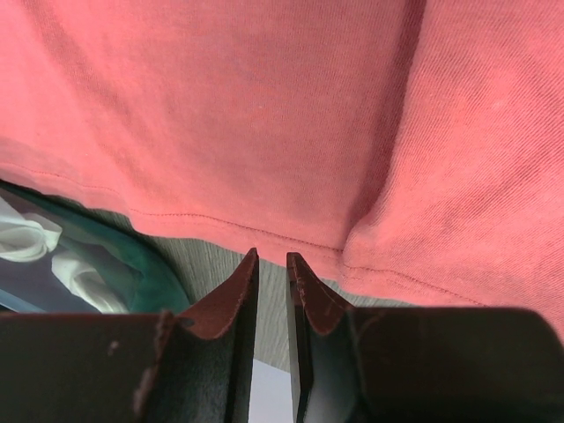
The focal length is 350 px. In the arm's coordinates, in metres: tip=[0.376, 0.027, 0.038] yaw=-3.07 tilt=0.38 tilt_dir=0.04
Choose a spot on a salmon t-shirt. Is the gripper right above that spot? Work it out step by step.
Salmon t-shirt: pixel (379, 138)
Spot straight below the gripper: (293, 218)
Offset right in the picture: about 0.029 m
Offset up in the picture: about 0.055 m
Picture right, in the arm's axes = (cos(yaw), sin(yaw)) = (cos(-3.07), sin(-3.07)) = (-0.997, -0.072)
Picture up, in the arm's axes = (-sin(yaw), cos(yaw)) = (0.072, -0.997)
Move = offset right * picture right + offset up * picture up = 0.029 * (-0.997, -0.072) + 0.055 * (0.072, -0.997) = (-0.025, -0.057) m
Goal = tip + move = (0.376, 0.027) + (-0.025, -0.057) = (0.351, -0.030) m
Length of the move = sqrt((-0.025)^2 + (-0.057)^2) = 0.062 m
Lined up (within 0.02 m)? 0.062 >= 0.02, so no
